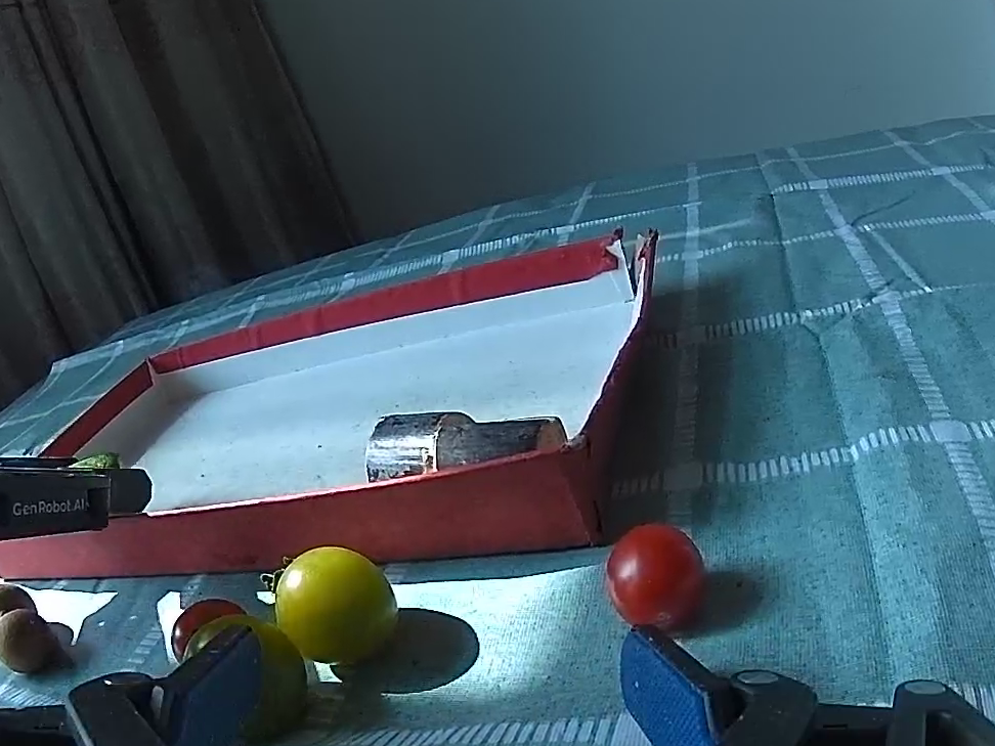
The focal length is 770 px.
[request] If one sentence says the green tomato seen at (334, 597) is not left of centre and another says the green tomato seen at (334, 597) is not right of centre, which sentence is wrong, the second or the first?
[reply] the first
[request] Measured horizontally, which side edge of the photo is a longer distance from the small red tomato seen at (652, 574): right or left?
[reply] left
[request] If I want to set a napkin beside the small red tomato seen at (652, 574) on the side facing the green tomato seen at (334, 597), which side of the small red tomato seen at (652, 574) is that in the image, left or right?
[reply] left
